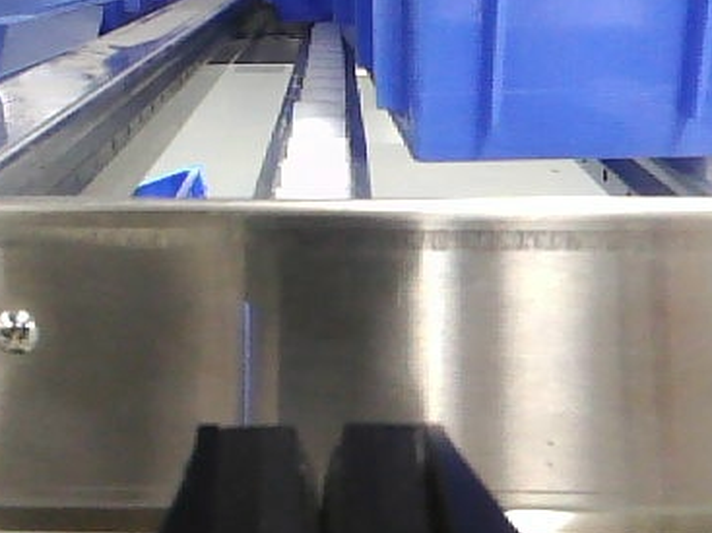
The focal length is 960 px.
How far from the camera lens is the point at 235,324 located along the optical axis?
0.200m

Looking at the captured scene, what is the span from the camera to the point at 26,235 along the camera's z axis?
0.626ft

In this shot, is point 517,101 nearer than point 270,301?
No

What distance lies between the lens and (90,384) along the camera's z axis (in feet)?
0.649

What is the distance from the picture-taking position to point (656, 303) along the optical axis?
20.2cm

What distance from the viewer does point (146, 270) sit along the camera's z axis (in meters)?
0.193

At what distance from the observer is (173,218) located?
191mm

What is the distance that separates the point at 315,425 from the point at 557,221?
0.217 ft

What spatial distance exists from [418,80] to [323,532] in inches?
9.99

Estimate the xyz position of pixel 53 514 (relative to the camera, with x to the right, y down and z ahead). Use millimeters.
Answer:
(-65, 53, 206)

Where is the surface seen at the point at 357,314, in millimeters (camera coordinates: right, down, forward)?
(0, 10, 197)

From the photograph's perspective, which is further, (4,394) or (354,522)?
(4,394)

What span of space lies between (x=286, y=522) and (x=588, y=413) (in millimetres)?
126

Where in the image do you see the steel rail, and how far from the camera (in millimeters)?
(470, 342), 196 millimeters

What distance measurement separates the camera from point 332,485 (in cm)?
10.0

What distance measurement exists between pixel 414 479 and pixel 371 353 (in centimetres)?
9.8

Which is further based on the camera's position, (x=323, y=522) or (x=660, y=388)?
(x=660, y=388)

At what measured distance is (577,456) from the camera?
0.676 ft
